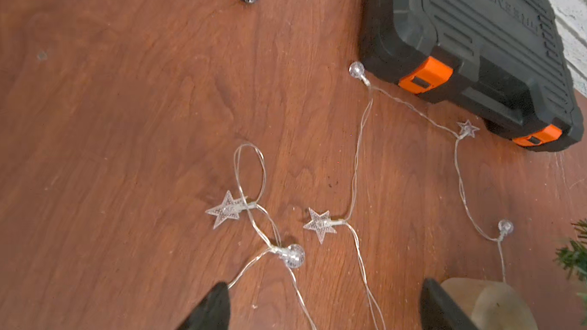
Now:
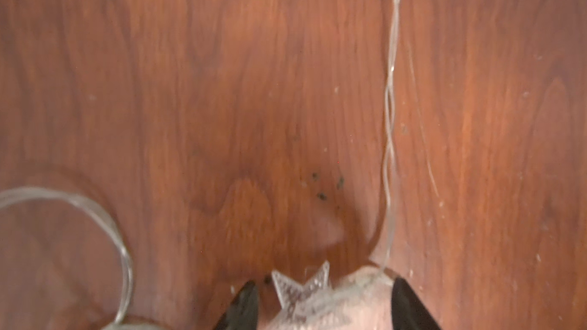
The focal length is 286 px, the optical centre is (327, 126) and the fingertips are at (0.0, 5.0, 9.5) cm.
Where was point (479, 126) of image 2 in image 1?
[386, 182]
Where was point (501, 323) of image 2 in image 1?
[392, 272]
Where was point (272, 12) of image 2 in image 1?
[325, 121]
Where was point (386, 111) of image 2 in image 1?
[354, 163]
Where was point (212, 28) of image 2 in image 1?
[307, 120]
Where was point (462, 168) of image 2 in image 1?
[379, 195]
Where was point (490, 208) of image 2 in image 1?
[389, 215]
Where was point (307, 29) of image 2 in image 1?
[334, 129]
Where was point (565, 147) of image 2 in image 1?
[418, 203]
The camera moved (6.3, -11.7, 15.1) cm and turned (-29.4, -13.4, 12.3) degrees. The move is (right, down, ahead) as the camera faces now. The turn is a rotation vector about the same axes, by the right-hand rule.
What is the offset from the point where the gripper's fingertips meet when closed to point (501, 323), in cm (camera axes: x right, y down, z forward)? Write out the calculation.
In image 1: (392, 272)
Lens distortion: small
Corrected for the turn = (392, 272) rotated by (29.4, 13.4, -12.3) degrees = (472, 96)
Parallax in y = 96 - 323 = -227 px
Pixels from centre = 96 - 126 = -30 px
Depth = (focal length * move down - pixels from centre * move ahead) / parallax = (286 * (-11.7) - (-30) * 15.1) / (-227) = (-3346.2 - (-453)) / (-227) = -2893.2 / (-227) = 12.7 cm
Right of the camera: about 7.7 cm
Down from the camera: about 8.1 cm
Offset = (right, down, depth) - fingertips = (7.7, 8.1, 12.7) - (0.0, 5.0, 9.5) = (7.7, 3.1, 3.2) cm
Is that point where the fingertips would close? no
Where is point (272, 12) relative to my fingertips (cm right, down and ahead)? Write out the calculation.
In image 1: (325, 121)
Lens distortion: small
Corrected for the turn = (325, 121) rotated by (29.4, 13.4, -12.3) degrees = (380, -51)
Parallax in x = 380 - 272 = 108 px
Pixels from centre = 380 - 327 = 53 px
Depth = (focal length * move right - pixels from centre * move ahead) / parallax = (286 * 6.3 - 53 * 15.1) / 108 = (1801.8 - 800.3) / 108 = 1001.5 / 108 = 9.3 cm
Right of the camera: about -1.8 cm
Down from the camera: about -3.5 cm
Offset = (right, down, depth) - fingertips = (-1.8, -3.5, 9.3) - (0.0, 5.0, 9.5) = (-1.8, -8.5, -0.2) cm
Is that point where the fingertips would close? no
